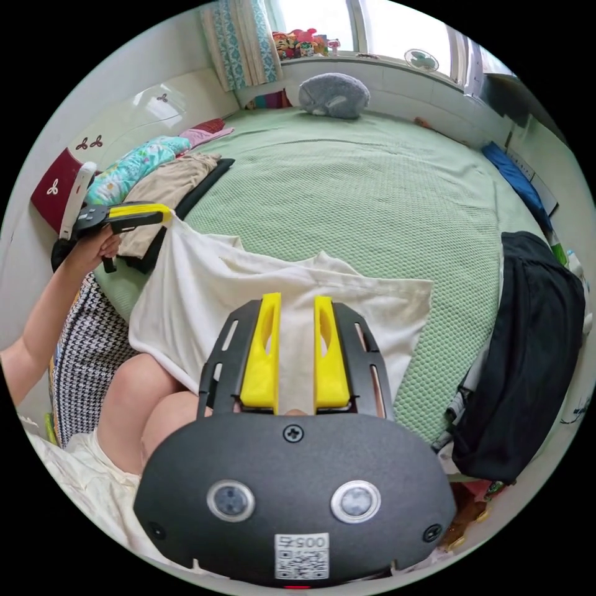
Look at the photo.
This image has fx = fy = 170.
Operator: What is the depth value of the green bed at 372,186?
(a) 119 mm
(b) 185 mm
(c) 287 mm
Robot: (c) 287 mm
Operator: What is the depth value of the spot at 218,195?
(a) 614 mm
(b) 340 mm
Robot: (b) 340 mm
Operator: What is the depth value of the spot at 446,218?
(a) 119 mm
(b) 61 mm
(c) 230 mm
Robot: (c) 230 mm
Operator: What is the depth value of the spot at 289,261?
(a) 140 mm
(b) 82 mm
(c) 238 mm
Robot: (c) 238 mm
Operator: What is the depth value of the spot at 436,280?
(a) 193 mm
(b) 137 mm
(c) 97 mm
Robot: (a) 193 mm
